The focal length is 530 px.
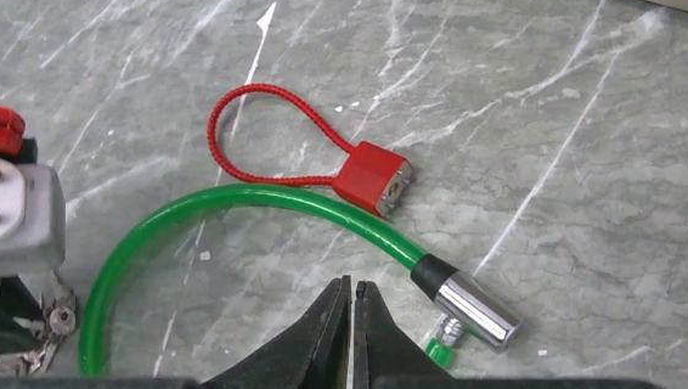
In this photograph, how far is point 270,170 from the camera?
33.0 centimetres

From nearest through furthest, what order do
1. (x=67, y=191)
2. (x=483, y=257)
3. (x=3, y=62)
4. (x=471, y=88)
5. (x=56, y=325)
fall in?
(x=483, y=257), (x=471, y=88), (x=56, y=325), (x=67, y=191), (x=3, y=62)

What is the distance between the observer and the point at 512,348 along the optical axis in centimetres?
25.1

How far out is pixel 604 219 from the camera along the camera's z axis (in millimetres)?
253

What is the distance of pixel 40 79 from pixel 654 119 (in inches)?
16.97

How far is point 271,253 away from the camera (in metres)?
0.312

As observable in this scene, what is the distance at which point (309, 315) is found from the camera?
0.369 feet

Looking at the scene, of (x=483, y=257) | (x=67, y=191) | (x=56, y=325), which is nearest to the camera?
(x=483, y=257)

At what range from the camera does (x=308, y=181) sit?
31.0cm

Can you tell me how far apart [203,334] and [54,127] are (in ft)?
0.694

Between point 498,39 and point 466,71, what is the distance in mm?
26

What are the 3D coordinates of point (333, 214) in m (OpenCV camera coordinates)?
(-0.005, 0.011, 0.296)

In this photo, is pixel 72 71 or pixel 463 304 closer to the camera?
pixel 463 304

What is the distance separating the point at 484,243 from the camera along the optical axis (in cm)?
27.1

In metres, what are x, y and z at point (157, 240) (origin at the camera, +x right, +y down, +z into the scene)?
(-0.120, 0.030, 0.344)

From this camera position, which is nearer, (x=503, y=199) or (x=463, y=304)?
(x=463, y=304)

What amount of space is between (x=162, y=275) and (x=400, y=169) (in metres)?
0.167

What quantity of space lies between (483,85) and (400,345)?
233 mm

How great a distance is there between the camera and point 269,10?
1.205ft

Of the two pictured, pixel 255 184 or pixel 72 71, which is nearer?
pixel 255 184

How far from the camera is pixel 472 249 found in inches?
10.71

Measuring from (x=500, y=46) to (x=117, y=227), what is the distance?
0.269m

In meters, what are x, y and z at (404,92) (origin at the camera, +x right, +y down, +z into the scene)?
(0.036, -0.059, 0.313)
